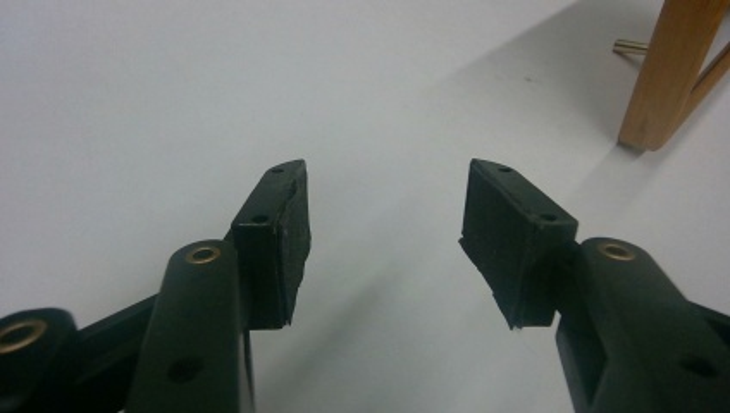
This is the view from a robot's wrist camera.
pixel (445, 59) depth (from camera):
227 millimetres.
closer to viewer pixel (145, 88) vs pixel (86, 171):
Pixel (86, 171).
farther object (pixel (50, 30) | pixel (343, 258)):
Pixel (50, 30).
pixel (372, 231)-pixel (403, 381) closer to camera:
Pixel (403, 381).
